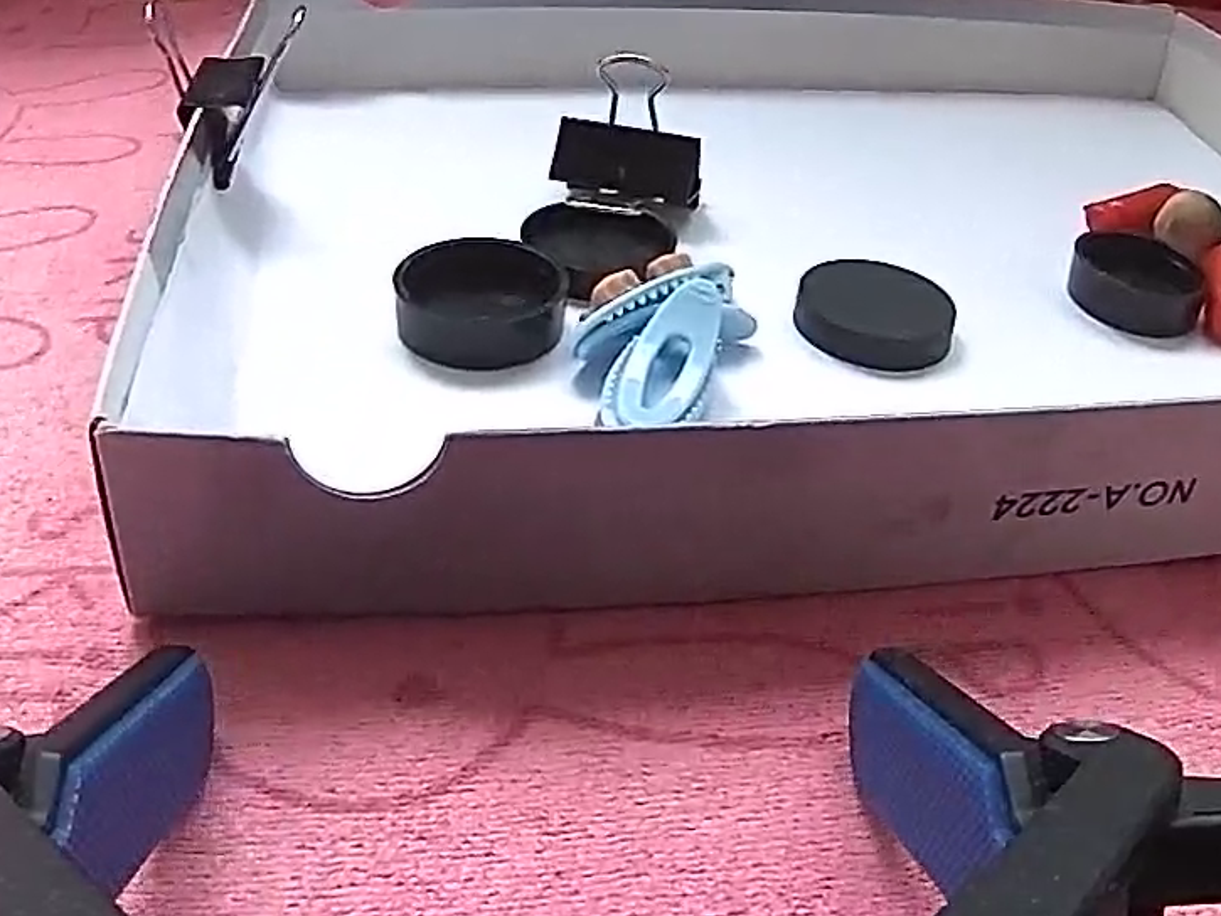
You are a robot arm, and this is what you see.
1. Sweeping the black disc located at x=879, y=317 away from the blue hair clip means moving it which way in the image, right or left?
right
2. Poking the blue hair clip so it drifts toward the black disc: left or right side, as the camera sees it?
left
